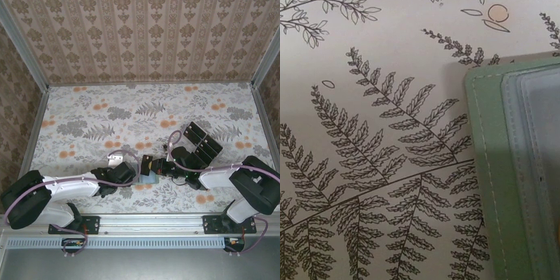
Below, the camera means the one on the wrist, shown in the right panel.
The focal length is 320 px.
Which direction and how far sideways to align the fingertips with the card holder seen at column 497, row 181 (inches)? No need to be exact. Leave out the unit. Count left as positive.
-1
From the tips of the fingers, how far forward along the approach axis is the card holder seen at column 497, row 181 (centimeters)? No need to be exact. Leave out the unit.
1
